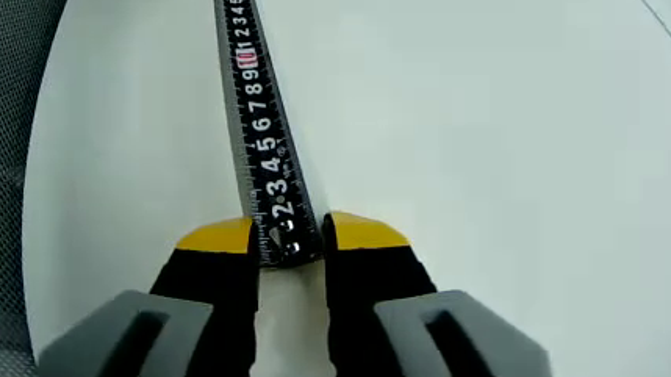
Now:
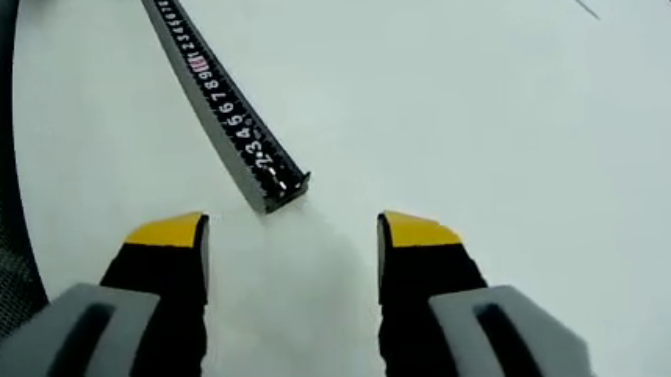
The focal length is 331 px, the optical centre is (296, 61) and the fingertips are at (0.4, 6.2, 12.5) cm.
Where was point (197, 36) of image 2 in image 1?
[256, 22]
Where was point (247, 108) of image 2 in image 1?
[286, 133]
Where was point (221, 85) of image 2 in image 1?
[264, 92]
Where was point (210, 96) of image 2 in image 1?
[246, 104]
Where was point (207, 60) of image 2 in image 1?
[258, 55]
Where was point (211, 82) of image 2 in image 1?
[255, 85]
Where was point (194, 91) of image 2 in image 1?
[231, 91]
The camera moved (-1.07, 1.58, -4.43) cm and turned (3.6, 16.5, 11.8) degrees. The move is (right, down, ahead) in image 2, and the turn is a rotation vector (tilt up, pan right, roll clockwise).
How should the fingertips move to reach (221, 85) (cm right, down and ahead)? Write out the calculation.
Match in image 1: (264, 92)
Lens distortion: small
Corrected for the turn = (264, 92) rotated by (-3.6, -16.5, -11.8) degrees = (172, 133)
Shift in x = 172 - 221 = -49 px
Pixels from centre = 172 - 296 = -124 px
Depth = (focal length * move right - pixels from centre * move ahead) / shift = (331 * (-1.07) - (-124) * (-4.43)) / (-49) = (-354.17 - 549.32) / (-49) = -903.49 / (-49) = 18.4 cm
Right of the camera = (x - centre x) * depth / focal length = (221 - 296) * 18.4 / 331 = -4.2 cm
Down from the camera = (y - centre y) * depth / focal length = (85 - 61) * 18.4 / 331 = 1.3 cm
Offset = (right, down, depth) - fingertips = (-4.2, 1.3, 18.4) - (0.4, 6.2, 12.5) = (-4.6, -4.9, 5.9) cm
Between the fingers? no
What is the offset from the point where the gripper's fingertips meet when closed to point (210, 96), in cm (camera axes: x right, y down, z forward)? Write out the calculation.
Match in image 1: (246, 104)
Lens distortion: small
Corrected for the turn = (246, 104) rotated by (-3.6, -16.5, -11.8) degrees = (154, 151)
Shift in x = 154 - 210 = -56 px
Pixels from centre = 154 - 296 = -142 px
Depth = (focal length * move right - pixels from centre * move ahead) / shift = (331 * (-1.07) - (-142) * (-4.43)) / (-56) = (-354.17 - 629.06) / (-56) = -983.23 / (-56) = 17.6 cm
Right of the camera = (x - centre x) * depth / focal length = (210 - 296) * 17.6 / 331 = -4.6 cm
Down from the camera = (y - centre y) * depth / focal length = (96 - 61) * 17.6 / 331 = 1.9 cm
Offset = (right, down, depth) - fingertips = (-4.6, 1.9, 17.6) - (0.4, 6.2, 12.5) = (-5.0, -4.3, 5.1) cm
Between the fingers? no
